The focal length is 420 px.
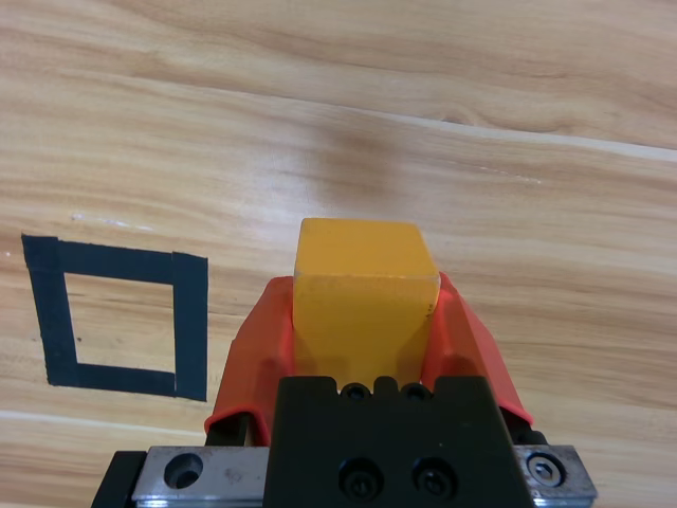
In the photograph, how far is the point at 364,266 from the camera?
118 millimetres

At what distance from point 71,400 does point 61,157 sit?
0.528 feet

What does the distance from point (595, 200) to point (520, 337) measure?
0.087 meters

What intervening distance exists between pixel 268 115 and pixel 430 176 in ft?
0.278

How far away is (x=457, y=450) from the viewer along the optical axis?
2.71 inches

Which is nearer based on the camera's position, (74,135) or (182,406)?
(74,135)

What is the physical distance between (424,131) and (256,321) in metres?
0.131

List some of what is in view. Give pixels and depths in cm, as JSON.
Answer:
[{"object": "yellow cube", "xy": [362, 291], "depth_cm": 11.6}]

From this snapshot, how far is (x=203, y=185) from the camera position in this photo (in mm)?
212

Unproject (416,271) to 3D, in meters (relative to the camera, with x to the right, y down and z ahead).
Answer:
(0.022, 0.002, 0.117)

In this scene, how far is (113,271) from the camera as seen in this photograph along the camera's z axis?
232 millimetres

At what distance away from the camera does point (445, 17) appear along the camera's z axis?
180 millimetres

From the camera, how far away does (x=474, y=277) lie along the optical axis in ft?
0.757

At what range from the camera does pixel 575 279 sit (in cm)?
23.0

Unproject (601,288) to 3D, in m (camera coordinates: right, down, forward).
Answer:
(0.149, 0.014, 0.232)

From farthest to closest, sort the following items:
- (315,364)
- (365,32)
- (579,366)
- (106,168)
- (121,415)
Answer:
(121,415) > (579,366) > (106,168) > (365,32) > (315,364)

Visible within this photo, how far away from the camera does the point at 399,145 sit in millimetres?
203

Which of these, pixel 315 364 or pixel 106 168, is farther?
pixel 106 168
